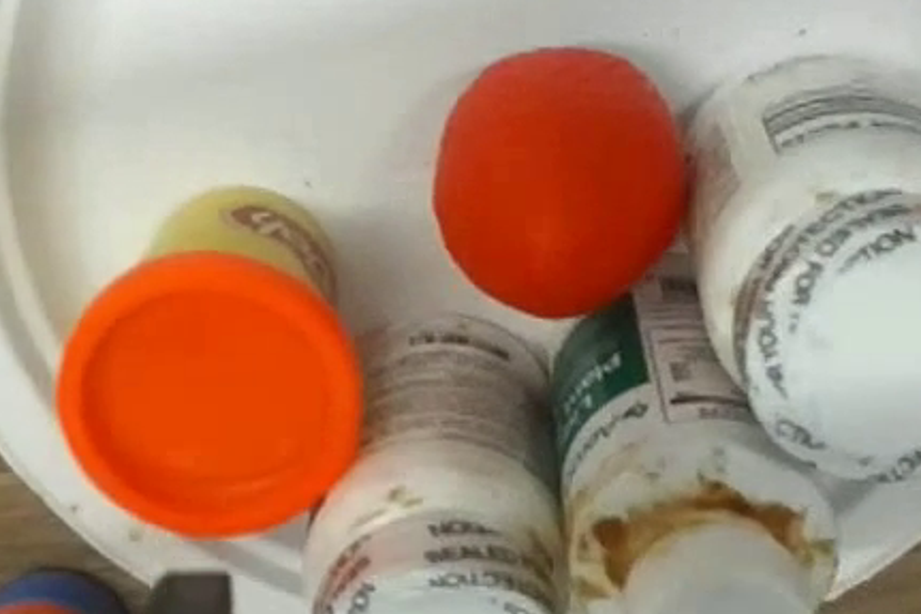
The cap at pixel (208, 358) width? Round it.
Probably around 5 cm.
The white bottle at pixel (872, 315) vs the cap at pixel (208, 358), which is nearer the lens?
The white bottle.
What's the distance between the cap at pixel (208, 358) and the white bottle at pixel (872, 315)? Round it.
Roughly 10 cm in a straight line.
